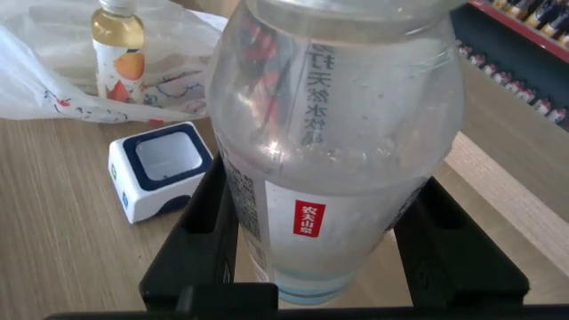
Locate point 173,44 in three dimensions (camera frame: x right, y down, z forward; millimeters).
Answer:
(-211, -217, 553)

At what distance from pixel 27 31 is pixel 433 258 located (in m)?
0.561

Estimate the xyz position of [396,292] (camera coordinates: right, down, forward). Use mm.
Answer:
(178, 213, 456)

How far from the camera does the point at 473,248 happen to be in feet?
0.243

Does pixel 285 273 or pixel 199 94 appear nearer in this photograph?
pixel 285 273

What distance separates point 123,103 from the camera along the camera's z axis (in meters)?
0.407

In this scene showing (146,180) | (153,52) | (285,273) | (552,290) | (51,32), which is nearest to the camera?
(285,273)

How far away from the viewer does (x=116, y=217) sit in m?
0.360

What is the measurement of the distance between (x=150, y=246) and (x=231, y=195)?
31.0 cm

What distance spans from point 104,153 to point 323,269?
16.50 inches

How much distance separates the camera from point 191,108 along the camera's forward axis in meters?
0.537

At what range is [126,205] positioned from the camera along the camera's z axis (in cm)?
35.2

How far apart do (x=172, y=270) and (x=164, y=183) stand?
0.989ft

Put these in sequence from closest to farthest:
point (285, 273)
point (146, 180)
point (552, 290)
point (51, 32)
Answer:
point (285, 273)
point (552, 290)
point (146, 180)
point (51, 32)

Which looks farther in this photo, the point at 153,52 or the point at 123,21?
the point at 153,52

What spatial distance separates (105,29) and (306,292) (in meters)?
0.404

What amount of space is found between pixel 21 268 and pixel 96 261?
0.064 meters

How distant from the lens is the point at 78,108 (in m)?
0.379

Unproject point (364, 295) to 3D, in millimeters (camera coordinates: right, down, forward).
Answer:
(120, 204, 429)

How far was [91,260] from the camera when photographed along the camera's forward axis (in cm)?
31.9

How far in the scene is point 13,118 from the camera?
0.381 meters

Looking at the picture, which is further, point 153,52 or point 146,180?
point 153,52

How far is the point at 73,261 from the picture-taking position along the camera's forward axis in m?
0.312
